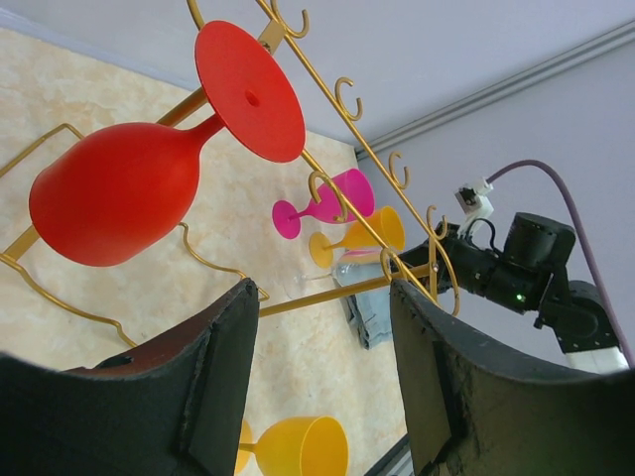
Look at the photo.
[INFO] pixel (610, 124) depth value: 28.9 inches.
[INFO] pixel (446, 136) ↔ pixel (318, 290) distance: 19.3 inches.
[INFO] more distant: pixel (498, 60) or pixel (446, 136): Pixel (446, 136).
